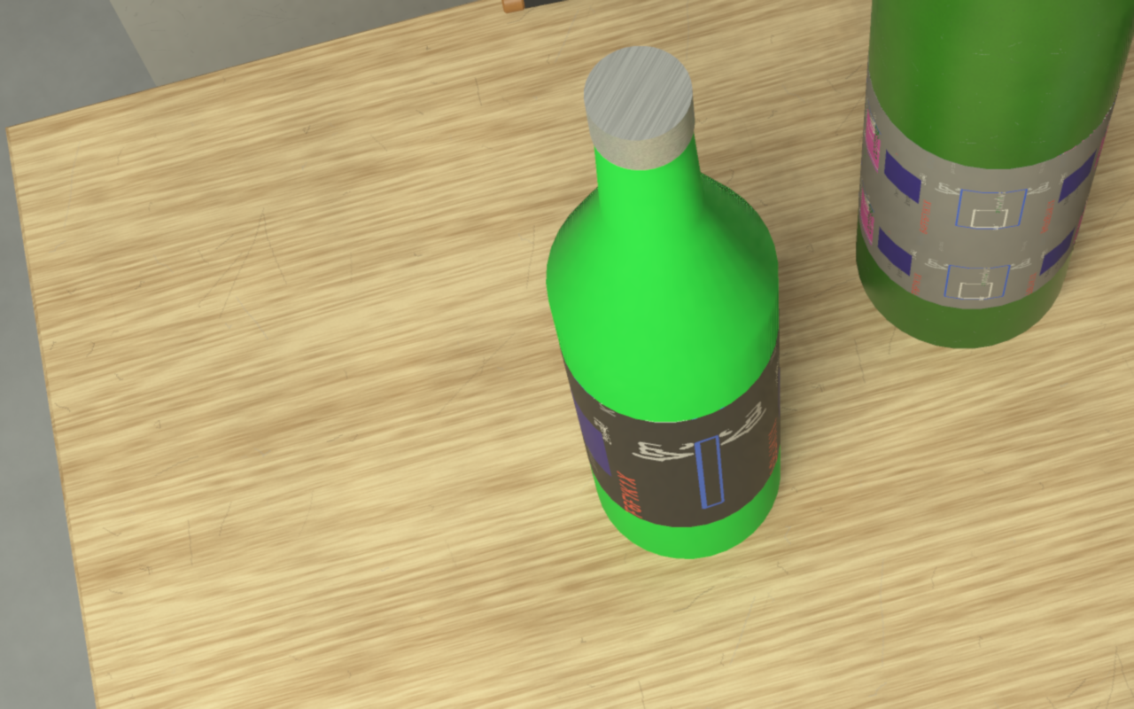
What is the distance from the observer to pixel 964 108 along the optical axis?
0.678 meters

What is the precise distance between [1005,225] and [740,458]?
0.422 ft

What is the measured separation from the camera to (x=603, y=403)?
27.32 inches

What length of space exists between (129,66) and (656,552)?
120.2cm

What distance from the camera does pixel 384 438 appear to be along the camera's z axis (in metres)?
0.861

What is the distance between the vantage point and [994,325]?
32.75 inches

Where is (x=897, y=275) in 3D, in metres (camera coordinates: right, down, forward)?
(0.131, -0.031, 0.815)

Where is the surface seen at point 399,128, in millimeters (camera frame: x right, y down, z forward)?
(-75, -101, 920)

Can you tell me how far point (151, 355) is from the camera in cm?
88.7

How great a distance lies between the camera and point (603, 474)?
0.776 metres

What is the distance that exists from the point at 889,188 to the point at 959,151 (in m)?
0.061

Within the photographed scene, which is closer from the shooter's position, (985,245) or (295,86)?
(985,245)

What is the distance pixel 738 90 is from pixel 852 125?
0.053 meters

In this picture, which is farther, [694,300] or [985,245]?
[985,245]

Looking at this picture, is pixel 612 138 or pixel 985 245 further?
pixel 985 245

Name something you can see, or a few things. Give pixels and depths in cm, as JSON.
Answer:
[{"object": "bottle", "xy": [668, 322], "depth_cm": 64.0}]

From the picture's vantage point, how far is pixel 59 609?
169.0 cm

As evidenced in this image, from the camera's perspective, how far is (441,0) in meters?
1.482
